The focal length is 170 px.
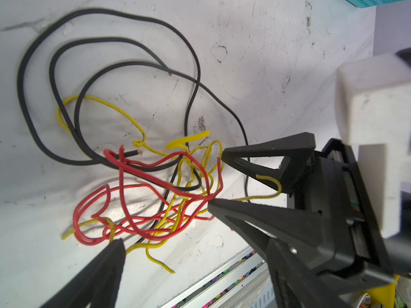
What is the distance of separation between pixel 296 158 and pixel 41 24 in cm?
22.1

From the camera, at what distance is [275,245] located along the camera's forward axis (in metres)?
0.091

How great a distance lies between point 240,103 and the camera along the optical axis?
0.776ft

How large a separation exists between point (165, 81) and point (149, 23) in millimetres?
50

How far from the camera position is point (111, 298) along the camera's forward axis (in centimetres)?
8.2

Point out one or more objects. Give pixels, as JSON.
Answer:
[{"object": "cables", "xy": [169, 188]}]

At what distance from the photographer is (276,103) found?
0.281 metres

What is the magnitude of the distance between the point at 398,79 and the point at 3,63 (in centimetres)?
21.5

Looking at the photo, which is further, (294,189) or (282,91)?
(282,91)

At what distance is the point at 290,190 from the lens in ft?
0.598

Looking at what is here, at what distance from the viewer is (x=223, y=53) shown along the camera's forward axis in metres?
0.213

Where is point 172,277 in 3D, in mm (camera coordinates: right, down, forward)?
(-40, 136, 205)

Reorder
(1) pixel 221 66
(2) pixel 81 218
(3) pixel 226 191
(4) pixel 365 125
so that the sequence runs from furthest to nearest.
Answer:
1. (3) pixel 226 191
2. (1) pixel 221 66
3. (2) pixel 81 218
4. (4) pixel 365 125

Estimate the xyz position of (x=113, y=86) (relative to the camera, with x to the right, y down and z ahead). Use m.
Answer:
(-0.081, -0.056, 0.149)

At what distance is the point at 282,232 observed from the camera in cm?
11.1

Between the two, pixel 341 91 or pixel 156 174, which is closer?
pixel 341 91

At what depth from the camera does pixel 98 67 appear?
0.141 m

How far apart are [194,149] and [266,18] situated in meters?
0.205
